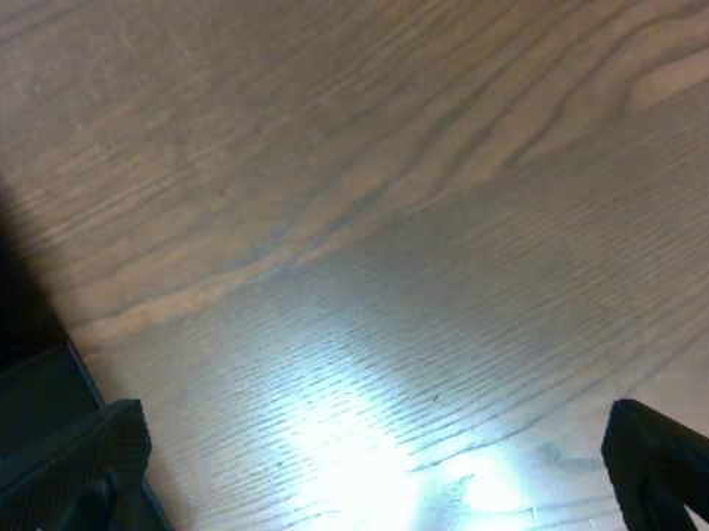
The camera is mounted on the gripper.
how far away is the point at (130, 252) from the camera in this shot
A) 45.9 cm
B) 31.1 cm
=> B)
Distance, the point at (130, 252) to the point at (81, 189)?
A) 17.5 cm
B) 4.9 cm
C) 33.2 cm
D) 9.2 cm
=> B)
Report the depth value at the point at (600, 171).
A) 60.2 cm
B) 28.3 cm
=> B)
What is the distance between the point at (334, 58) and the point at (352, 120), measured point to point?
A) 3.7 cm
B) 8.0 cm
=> A)
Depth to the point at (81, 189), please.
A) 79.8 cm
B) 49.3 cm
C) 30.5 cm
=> C)
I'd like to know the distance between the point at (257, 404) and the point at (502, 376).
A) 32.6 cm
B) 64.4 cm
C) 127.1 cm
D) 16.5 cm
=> D)
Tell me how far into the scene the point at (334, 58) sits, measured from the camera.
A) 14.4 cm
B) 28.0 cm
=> B)
